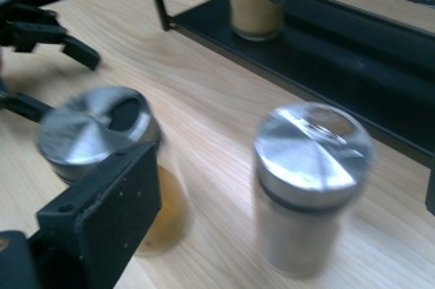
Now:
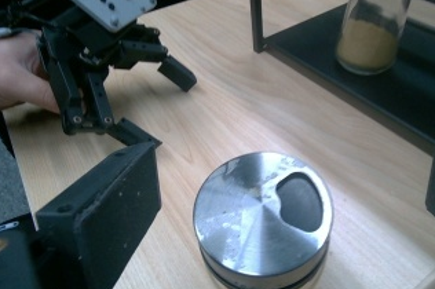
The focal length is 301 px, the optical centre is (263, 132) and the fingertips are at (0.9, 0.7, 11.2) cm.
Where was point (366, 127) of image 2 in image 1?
[257, 84]
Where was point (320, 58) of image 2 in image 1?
[219, 30]
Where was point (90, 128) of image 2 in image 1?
out of view
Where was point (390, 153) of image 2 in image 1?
[275, 103]
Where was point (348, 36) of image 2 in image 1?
[236, 6]
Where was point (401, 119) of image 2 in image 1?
[284, 74]
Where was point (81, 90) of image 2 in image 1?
out of view
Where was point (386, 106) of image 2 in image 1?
[272, 65]
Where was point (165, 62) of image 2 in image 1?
[67, 42]
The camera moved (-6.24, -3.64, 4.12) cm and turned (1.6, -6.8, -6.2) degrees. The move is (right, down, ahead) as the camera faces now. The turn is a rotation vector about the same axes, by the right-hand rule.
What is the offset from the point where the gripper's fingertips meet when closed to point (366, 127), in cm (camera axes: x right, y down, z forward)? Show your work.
Same point in image 1: (257, 84)
Lens distortion: small
Without the rotation = (257, 84) rotated by (-1.6, 6.8, 6.2) degrees = (297, 94)
Parallax in x = 297 - 366 = -69 px
Pixels from centre = 297 - 263 = 34 px
Depth = (focal length * move right - pixels from centre * move ahead) / parallax = (301 * (-6.24) - 34 * 4.12) / (-69) = (-1878.24 - 140.08) / (-69) = -2018.32 / (-69) = 29.3 cm
Right of the camera = (x - centre x) * depth / focal length = (366 - 263) * 29.3 / 301 = 10.0 cm
Down from the camera = (y - centre y) * depth / focal length = (127 - 132) * 29.3 / 301 = -0.5 cm
Offset = (right, down, depth) - fingertips = (10.0, -0.5, 29.3) - (0.9, 0.7, 11.2) = (9.1, -1.2, 18.1) cm
Would closing now pinch that exact spot? no
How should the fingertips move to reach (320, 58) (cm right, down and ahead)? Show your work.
Same point in image 1: (219, 30)
Lens distortion: small
Without the rotation = (219, 30) rotated by (-1.6, 6.8, 6.2) degrees = (266, 38)
Parallax in x = 266 - 320 = -54 px
Pixels from centre = 266 - 263 = 3 px
Depth = (focal length * move right - pixels from centre * move ahead) / parallax = (301 * (-6.24) - 3 * 4.12) / (-54) = (-1878.24 - 12.36) / (-54) = -1890.6 / (-54) = 35.0 cm
Right of the camera = (x - centre x) * depth / focal length = (320 - 263) * 35.0 / 301 = 6.6 cm
Down from the camera = (y - centre y) * depth / focal length = (58 - 132) * 35.0 / 301 = -8.6 cm
Offset = (right, down, depth) - fingertips = (6.6, -8.6, 35.0) - (0.9, 0.7, 11.2) = (5.7, -9.3, 23.8) cm
Would closing now pinch that exact spot? no
